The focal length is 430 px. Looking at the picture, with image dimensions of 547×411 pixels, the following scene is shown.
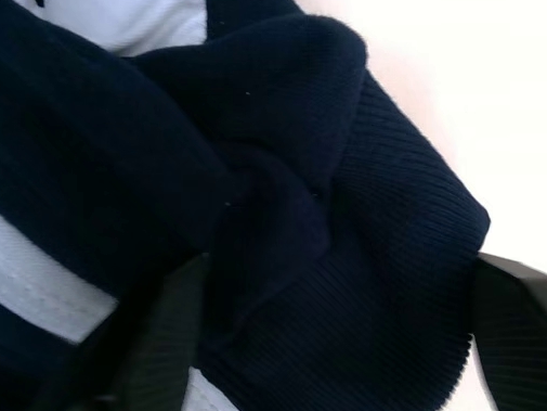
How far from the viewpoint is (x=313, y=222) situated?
8.8cm

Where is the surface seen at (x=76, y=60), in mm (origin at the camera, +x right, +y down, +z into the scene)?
(-36, -26, 80)

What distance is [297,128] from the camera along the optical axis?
0.087 metres

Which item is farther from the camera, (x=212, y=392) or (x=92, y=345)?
(x=212, y=392)

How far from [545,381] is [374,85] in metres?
0.065

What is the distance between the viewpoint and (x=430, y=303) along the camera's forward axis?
0.288 ft

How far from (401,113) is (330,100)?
1.7 centimetres

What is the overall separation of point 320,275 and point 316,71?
4.1cm

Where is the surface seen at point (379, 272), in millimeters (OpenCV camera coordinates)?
(22, 14, 88)

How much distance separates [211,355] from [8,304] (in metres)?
0.042

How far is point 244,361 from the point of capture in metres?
0.088

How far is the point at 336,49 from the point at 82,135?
0.051 m

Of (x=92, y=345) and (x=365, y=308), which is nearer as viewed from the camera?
(x=92, y=345)

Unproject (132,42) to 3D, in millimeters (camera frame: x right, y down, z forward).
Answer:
(-31, -36, 98)

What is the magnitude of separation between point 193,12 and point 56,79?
3.6 cm

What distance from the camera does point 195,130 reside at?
0.283ft

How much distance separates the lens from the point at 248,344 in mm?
89

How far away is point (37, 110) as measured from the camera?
8.3 centimetres

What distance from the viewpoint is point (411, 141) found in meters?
0.088

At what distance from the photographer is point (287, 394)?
8.5 cm
